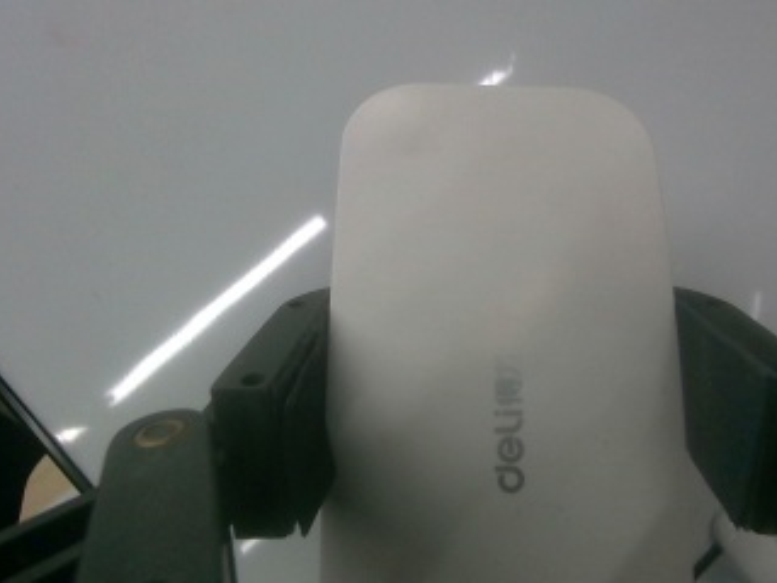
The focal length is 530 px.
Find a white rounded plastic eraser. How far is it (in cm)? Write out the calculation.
Location: (503, 394)
Opposite edges: (331, 334), (673, 334)
Span in pixels = 673 - 331 = 342 px
True span ≈ 6.0 cm
Distance = focal length * true span / span in pixels = 530 * 6.0 / 342 = 9.3 cm
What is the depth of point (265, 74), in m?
0.147
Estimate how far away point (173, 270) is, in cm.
13.5
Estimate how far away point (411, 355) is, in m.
0.089
